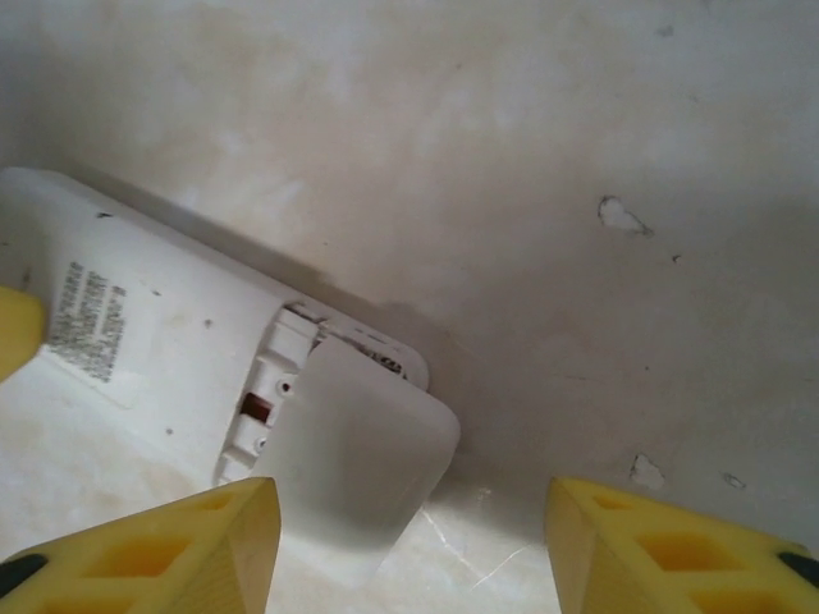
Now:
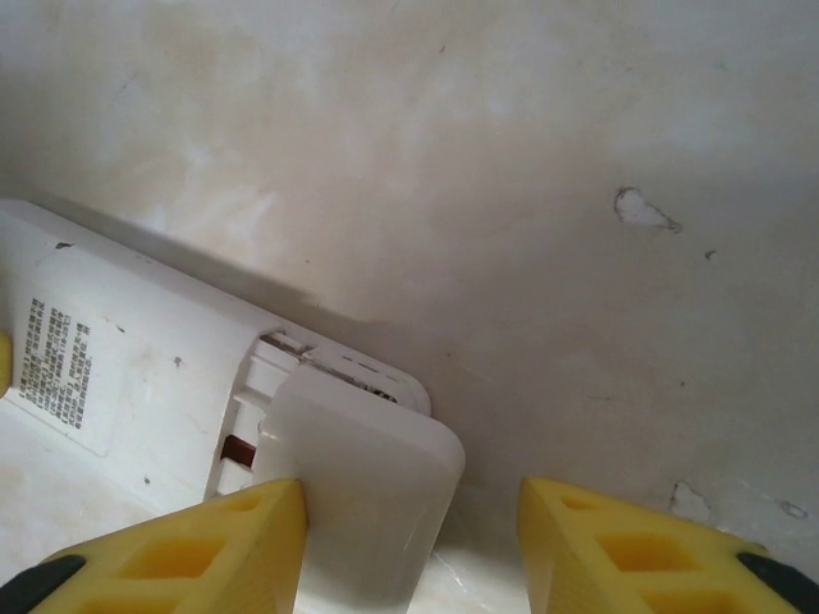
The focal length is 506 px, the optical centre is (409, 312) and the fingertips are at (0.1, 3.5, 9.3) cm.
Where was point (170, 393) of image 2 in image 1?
[199, 351]
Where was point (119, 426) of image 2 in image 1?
[147, 381]
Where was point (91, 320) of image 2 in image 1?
[128, 283]
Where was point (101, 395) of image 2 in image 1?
[132, 352]
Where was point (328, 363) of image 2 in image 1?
[342, 332]
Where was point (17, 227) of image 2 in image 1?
[59, 196]
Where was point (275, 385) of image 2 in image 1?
[297, 350]
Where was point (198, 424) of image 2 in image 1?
[223, 381]
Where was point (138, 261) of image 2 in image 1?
[173, 233]
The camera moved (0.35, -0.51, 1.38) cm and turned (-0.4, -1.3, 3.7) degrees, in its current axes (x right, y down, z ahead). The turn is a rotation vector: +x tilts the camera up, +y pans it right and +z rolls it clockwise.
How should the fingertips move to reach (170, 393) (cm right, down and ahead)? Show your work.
Match in image 1: (199, 351)
Lens distortion: small
Corrected for the turn = (199, 351) rotated by (0.4, 1.3, -3.7) degrees = (215, 360)
Shift in x = 215 - 170 = 45 px
Pixels from centre = 215 - 409 = -194 px
Depth = (focal length * move right - pixels from centre * move ahead) / shift = (506 * 0.35 - (-194) * 1.38) / 45 = (177.1 - (-267.72)) / 45 = 444.82 / 45 = 9.9 cm
Right of the camera = (x - centre x) * depth / focal length = (170 - 409) * 9.9 / 506 = -4.7 cm
Down from the camera = (y - centre y) * depth / focal length = (393 - 312) * 9.9 / 506 = 1.6 cm
From the fingertips = (right, down, depth) - fingertips = (-4.7, 1.6, 9.9) - (0.1, 3.5, 9.3) = (-4.8, -1.9, 0.6) cm
Would the fingertips close on that exact spot? maybe
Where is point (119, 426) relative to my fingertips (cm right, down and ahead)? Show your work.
Match in image 1: (147, 381)
Lens distortion: small
Corrected for the turn = (147, 381) rotated by (0.4, 1.3, -3.7) degrees = (166, 393)
Shift in x = 166 - 119 = 47 px
Pixels from centre = 166 - 409 = -243 px
Depth = (focal length * move right - pixels from centre * move ahead) / shift = (506 * 0.35 - (-243) * 1.38) / 47 = (177.1 - (-335.34)) / 47 = 512.44 / 47 = 10.9 cm
Right of the camera = (x - centre x) * depth / focal length = (119 - 409) * 10.9 / 506 = -6.2 cm
Down from the camera = (y - centre y) * depth / focal length = (426 - 312) * 10.9 / 506 = 2.5 cm
From the fingertips = (right, down, depth) - fingertips = (-6.2, 2.5, 10.9) - (0.1, 3.5, 9.3) = (-6.3, -1.0, 1.6) cm
Would the fingertips close on that exact spot? no
